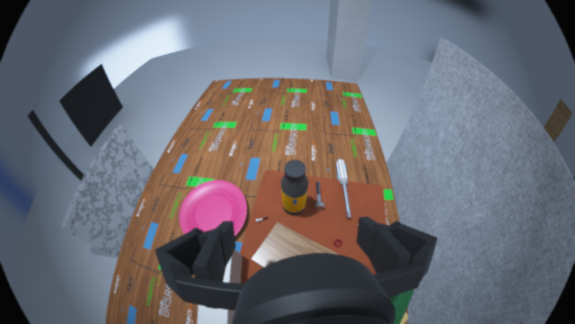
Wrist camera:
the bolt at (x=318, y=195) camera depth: 13.6 inches
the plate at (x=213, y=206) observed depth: 13.6 inches
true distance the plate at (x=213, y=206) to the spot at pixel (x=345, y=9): 91.6 inches
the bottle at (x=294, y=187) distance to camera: 10.5 inches
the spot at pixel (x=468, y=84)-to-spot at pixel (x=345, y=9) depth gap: 48.2 inches
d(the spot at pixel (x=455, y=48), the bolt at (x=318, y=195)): 26.6 inches
